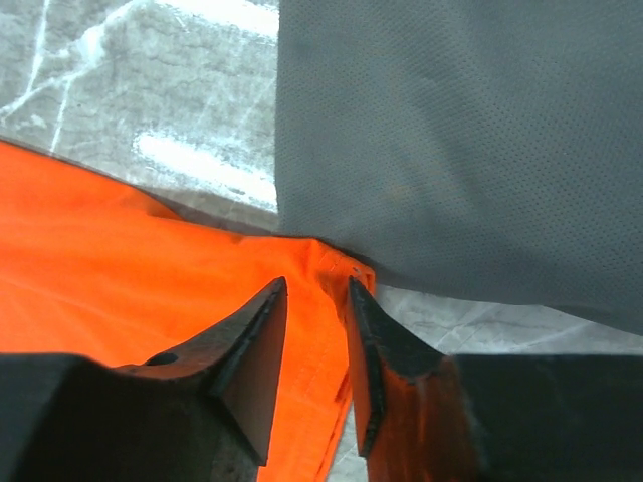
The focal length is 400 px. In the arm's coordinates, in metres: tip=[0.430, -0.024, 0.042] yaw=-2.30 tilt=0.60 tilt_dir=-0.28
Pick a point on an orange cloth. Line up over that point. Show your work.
Orange cloth: pixel (111, 280)
Where the gripper would land: (324, 275)
Offset right in the picture ~ -0.120 m
Offset up in the picture ~ -0.023 m
Picture right, in the arm's axes = (cos(yaw), sin(yaw)) = (cos(-2.30), sin(-2.30)) = (-0.666, -0.746)
Picture up, in the arm's axes = (-sin(yaw), cos(yaw)) = (0.746, -0.666)
Move = offset right * picture right + offset up * picture up = -0.120 * (-0.666, -0.746) + (-0.023) * (0.746, -0.666) = (0.063, 0.105) m
Target = tip + move = (0.430, -0.024) + (0.063, 0.105) = (0.493, 0.081) m
Distance to move = sqrt(0.063**2 + 0.105**2) = 0.122 m
Lined up to begin with (within 0.02 m)? 0.122 >= 0.02, so no
